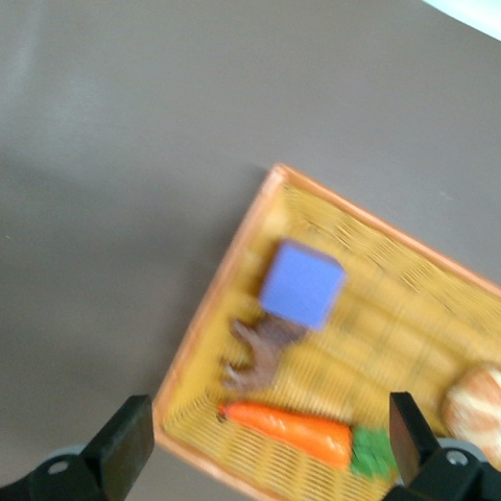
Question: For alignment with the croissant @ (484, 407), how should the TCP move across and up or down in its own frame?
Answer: Right 0.197 meters; down 0.120 meters.

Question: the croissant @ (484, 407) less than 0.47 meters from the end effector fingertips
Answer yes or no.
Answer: Yes.

